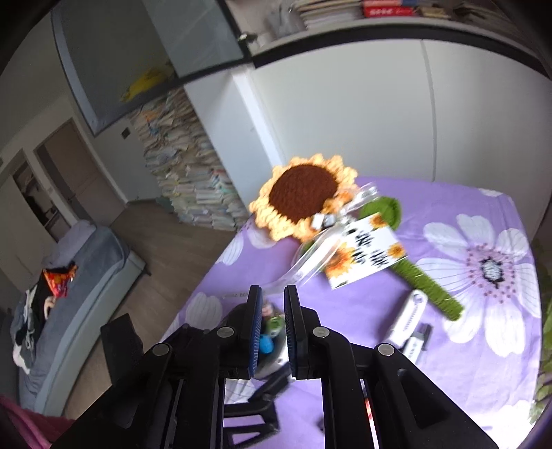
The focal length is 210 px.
Looking at this photo, what's the depth of the spot at 289,191, in centimetres? 35.0
what is distance of the spot at 130,216 to the camera
(Unit: centimetres) 251.3
Compare the spot at 408,78 with the spot at 342,239: which one is closer to the camera? spot at 342,239
Given 250 centimetres, is the spot at 198,240 nearer the camera than that? (Y/N) Y.
Could you figure out which of the spot at 154,323 and the spot at 304,223 is farther away? spot at 154,323
I want to know how far the spot at 154,323 is from the spot at 342,239. (Unit: centimetres) 117.6
